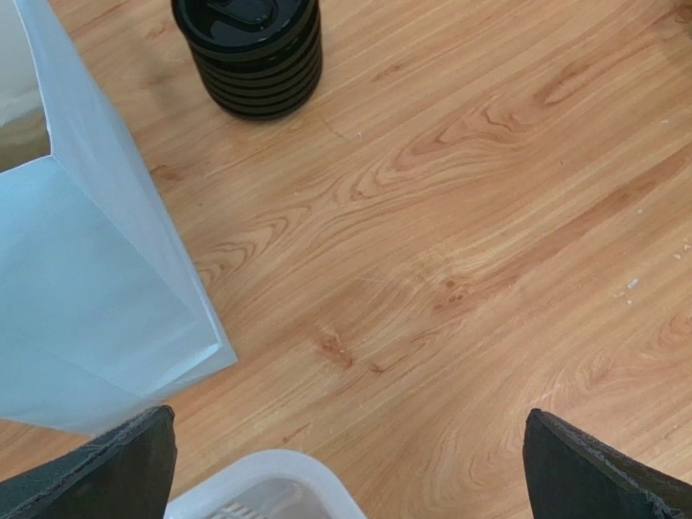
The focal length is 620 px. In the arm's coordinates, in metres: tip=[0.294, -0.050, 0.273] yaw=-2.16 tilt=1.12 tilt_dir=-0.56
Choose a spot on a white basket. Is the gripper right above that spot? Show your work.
White basket: pixel (292, 495)
Spot straight below the gripper: (371, 478)
Offset right in the image ≈ -0.040 m
Offset up in the image ≈ -0.012 m
Image right, in the arm's axes = (cos(yaw), sin(yaw)) = (cos(-2.16), sin(-2.16)) = (-0.556, -0.831)
Image up, in the arm's axes = (-sin(yaw), cos(yaw)) = (0.831, -0.556)
Move = offset right * image right + offset up * image up = -0.040 * (-0.556, -0.831) + (-0.012) * (0.831, -0.556) = (0.012, 0.040) m
Target = tip + move = (0.294, -0.050) + (0.012, 0.040) = (0.306, -0.010) m
Distance to move = sqrt(0.012^2 + 0.040^2) = 0.042 m
Lined up (within 0.02 m)? 0.042 >= 0.02, so no
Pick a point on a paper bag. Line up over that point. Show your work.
Paper bag: pixel (17, 287)
Spot straight below the gripper: (371, 478)
Offset right in the image ≈ -0.116 m
Offset up in the image ≈ 0.053 m
Image right, in the arm's axes = (cos(yaw), sin(yaw)) = (cos(-2.16), sin(-2.16)) = (-0.556, -0.831)
Image up, in the arm's axes = (-sin(yaw), cos(yaw)) = (0.831, -0.556)
Move = offset right * image right + offset up * image up = -0.116 * (-0.556, -0.831) + 0.053 * (0.831, -0.556) = (0.109, 0.067) m
Target = tip + move = (0.294, -0.050) + (0.109, 0.067) = (0.403, 0.017) m
Distance to move = sqrt(0.109^2 + 0.067^2) = 0.128 m
Lined up to begin with (within 0.02 m)? 0.128 >= 0.02, so no
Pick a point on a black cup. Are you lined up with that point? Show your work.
Black cup: pixel (251, 50)
Spot straight below the gripper: (371, 478)
Offset right in the image ≈ -0.071 m
Offset up in the image ≈ 0.248 m
Image right, in the arm's axes = (cos(yaw), sin(yaw)) = (cos(-2.16), sin(-2.16)) = (-0.556, -0.831)
Image up, in the arm's axes = (-sin(yaw), cos(yaw)) = (0.831, -0.556)
Move = offset right * image right + offset up * image up = -0.071 * (-0.556, -0.831) + 0.248 * (0.831, -0.556) = (0.246, -0.079) m
Target = tip + move = (0.294, -0.050) + (0.246, -0.079) = (0.540, -0.129) m
Distance to move = sqrt(0.246^2 + (-0.079)^2) = 0.258 m
Lined up (within 0.02 m)? 0.258 >= 0.02, so no
